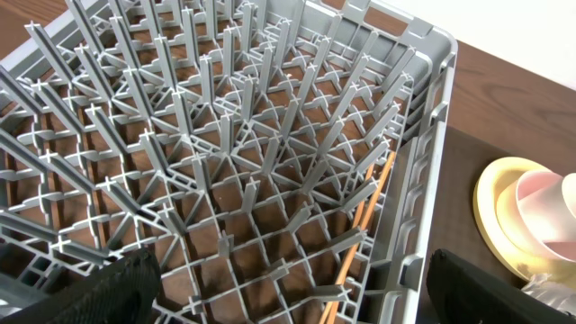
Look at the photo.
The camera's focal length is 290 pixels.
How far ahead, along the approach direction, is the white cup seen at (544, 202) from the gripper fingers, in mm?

The gripper's remaining advance to be level with the white cup seen at (544, 202) is 213 mm.

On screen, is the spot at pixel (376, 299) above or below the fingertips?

The spot at pixel (376, 299) appears below the fingertips in the image.

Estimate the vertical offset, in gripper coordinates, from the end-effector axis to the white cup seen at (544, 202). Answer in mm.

For the arm to point straight at the white cup seen at (544, 202), its up/down shift in the gripper's own frame is 119 mm down.

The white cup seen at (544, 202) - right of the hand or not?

yes

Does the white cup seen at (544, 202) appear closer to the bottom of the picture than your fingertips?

No.

